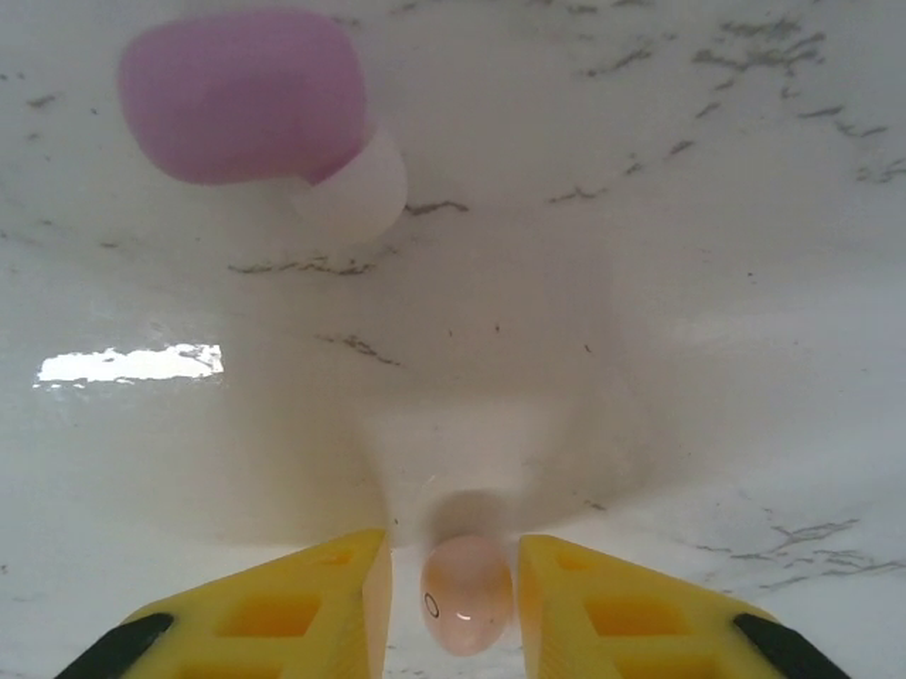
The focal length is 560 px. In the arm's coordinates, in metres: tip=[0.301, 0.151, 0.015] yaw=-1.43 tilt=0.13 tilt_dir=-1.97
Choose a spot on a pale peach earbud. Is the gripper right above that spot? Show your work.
Pale peach earbud: pixel (467, 597)
Where the gripper would land: (461, 549)
Error right in the picture ≈ 0.000 m
Error up in the picture ≈ -0.004 m
Picture right, in the arm's axes = (cos(yaw), sin(yaw)) = (cos(-1.43), sin(-1.43)) = (0.140, -0.990)
Picture up, in the arm's axes = (-sin(yaw), cos(yaw)) = (0.990, 0.140)
Move = error right * picture right + error up * picture up = 0.000 * (0.140, -0.990) + (-0.004) * (0.990, 0.140) = (-0.004, -0.001) m
Target = tip + move = (0.301, 0.151) + (-0.004, -0.001) = (0.297, 0.150) m
Length of the move = sqrt((-0.004)^2 + (-0.001)^2) = 0.004 m
Lined up (within 0.02 m)? 0.004 < 0.02, so yes
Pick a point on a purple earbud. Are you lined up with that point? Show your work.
Purple earbud: pixel (248, 99)
Where the gripper would land: (461, 549)
Error right in the picture ≈ -0.019 m
Error up in the picture ≈ 0.072 m
Picture right, in the arm's axes = (cos(yaw), sin(yaw)) = (cos(-1.43), sin(-1.43)) = (0.140, -0.990)
Picture up, in the arm's axes = (-sin(yaw), cos(yaw)) = (0.990, 0.140)
Move = error right * picture right + error up * picture up = -0.019 * (0.140, -0.990) + 0.072 * (0.990, 0.140) = (0.069, 0.029) m
Target = tip + move = (0.301, 0.151) + (0.069, 0.029) = (0.370, 0.180) m
Length of the move = sqrt(0.069^2 + 0.029^2) = 0.075 m
Lined up (within 0.02 m)? 0.075 >= 0.02, so no
